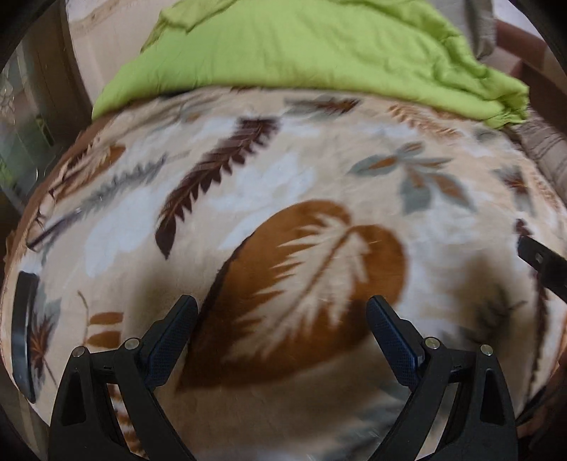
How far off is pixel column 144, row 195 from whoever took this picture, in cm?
18.5 cm
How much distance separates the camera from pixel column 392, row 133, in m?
0.251 m
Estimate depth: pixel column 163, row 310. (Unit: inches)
4.5 in
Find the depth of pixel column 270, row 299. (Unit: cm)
12.3 cm
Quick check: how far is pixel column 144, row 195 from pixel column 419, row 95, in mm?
524 mm
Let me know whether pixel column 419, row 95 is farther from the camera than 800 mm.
No
